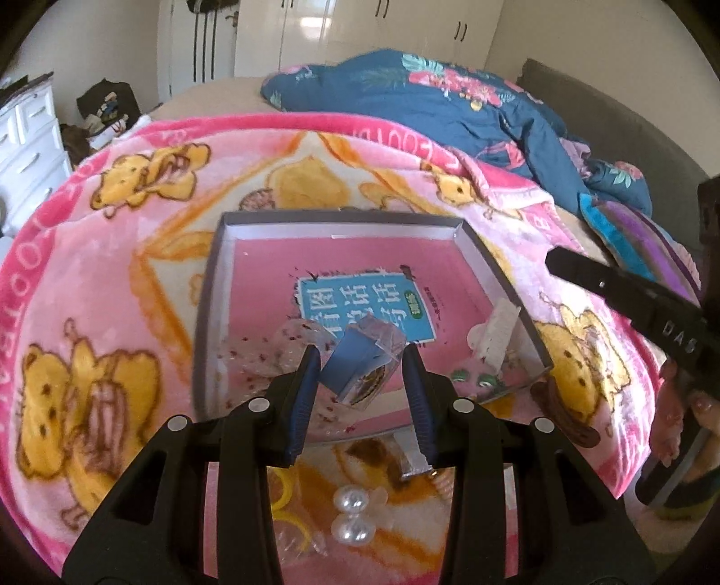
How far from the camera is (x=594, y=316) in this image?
332mm

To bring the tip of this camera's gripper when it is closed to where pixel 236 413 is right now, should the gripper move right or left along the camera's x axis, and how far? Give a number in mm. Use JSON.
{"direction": "left", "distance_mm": 36}

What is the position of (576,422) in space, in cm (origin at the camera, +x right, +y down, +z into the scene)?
(23.0, 14.5, 20.0)

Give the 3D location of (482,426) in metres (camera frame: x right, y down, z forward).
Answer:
(0.035, 0.040, 0.066)

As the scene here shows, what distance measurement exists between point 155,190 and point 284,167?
0.211m

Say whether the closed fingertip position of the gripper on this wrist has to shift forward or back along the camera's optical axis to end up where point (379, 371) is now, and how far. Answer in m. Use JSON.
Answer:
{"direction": "back", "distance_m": 0.021}

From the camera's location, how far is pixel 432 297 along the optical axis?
0.285m

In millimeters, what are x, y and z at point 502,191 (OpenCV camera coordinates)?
(282, -187, 474)

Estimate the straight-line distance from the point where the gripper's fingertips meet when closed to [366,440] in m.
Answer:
0.094

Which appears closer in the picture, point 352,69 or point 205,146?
point 205,146

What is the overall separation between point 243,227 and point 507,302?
0.288 metres

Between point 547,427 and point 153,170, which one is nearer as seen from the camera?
point 547,427

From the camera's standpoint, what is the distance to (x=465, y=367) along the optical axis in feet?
0.664

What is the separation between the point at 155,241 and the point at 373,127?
42.0cm

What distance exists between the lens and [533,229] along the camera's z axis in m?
0.446

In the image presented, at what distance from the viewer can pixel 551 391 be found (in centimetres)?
21.5

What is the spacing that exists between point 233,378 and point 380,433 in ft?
0.340

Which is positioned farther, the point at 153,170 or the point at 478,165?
the point at 478,165

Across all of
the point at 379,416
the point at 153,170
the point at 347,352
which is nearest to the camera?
the point at 347,352

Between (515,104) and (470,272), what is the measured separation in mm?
489

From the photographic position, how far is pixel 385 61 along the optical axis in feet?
1.643

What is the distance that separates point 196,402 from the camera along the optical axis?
14.2 cm

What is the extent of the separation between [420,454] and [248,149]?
501 mm

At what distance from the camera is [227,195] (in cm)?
33.5

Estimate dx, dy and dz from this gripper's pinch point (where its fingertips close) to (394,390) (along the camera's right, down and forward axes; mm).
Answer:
(28, 50, 82)

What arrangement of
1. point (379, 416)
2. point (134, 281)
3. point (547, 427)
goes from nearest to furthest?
1. point (547, 427)
2. point (379, 416)
3. point (134, 281)

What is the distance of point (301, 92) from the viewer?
568 millimetres
